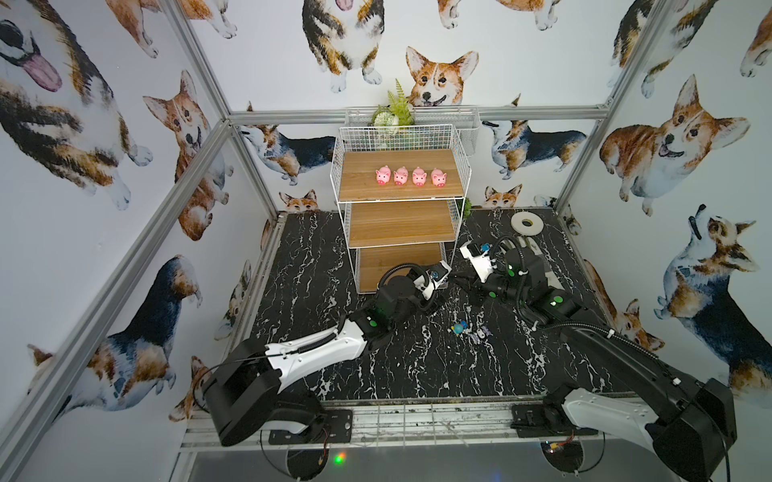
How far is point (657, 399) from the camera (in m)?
0.43
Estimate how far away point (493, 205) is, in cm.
127.3
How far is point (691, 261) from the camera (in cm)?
71.5
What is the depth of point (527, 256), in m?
0.58
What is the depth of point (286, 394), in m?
0.58
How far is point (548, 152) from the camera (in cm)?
108.2
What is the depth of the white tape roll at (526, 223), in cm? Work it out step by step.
Actual span ~ 12.7 cm
Endpoints: (510, 223), (542, 223)
Apparent span = 542 - 510 = 32 px
Focal length ~ 300 px
Distance = focal length * actual span / apparent span = 300 * 12.7 / 32 = 119.1 cm
